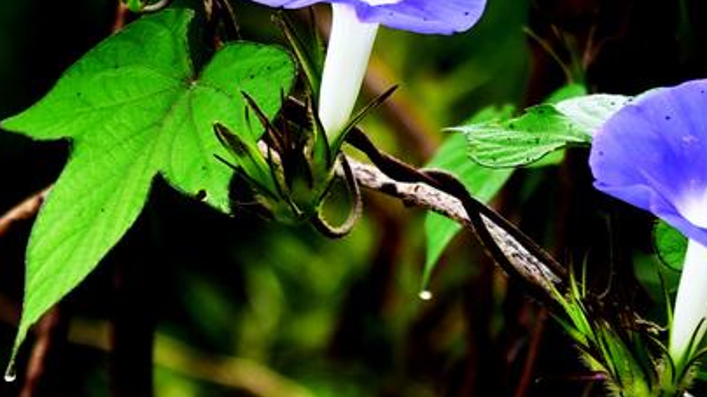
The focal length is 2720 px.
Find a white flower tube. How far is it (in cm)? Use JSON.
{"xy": [343, 69], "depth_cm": 42.0}
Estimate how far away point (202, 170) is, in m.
0.41
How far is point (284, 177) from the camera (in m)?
0.41
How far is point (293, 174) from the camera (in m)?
0.41
